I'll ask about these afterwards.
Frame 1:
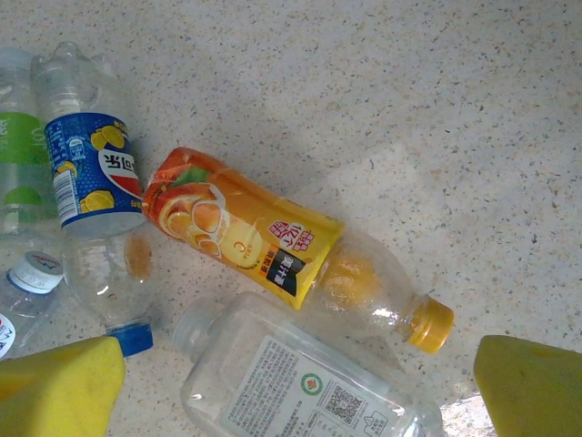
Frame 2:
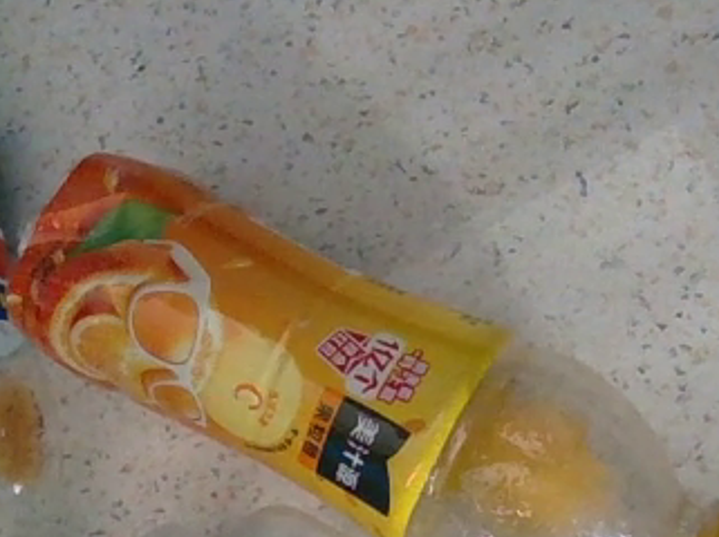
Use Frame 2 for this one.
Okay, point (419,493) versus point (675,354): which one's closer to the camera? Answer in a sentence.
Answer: That would be point (419,493).
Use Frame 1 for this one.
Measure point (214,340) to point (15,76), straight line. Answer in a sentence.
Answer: The distance is about 262 millimeters.
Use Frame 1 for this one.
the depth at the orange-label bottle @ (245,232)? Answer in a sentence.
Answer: I'd estimate 212 millimeters.
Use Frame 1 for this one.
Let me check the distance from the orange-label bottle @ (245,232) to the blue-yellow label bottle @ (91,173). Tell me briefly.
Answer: Estimated: 121 millimeters.
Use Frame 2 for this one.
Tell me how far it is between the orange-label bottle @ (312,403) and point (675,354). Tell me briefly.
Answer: ~107 millimeters
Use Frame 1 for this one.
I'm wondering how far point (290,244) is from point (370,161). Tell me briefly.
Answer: 101 millimeters
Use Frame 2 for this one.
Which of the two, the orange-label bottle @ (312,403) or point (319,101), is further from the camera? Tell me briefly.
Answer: Probably point (319,101).
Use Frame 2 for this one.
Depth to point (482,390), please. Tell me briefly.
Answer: Looks like 197 millimeters.
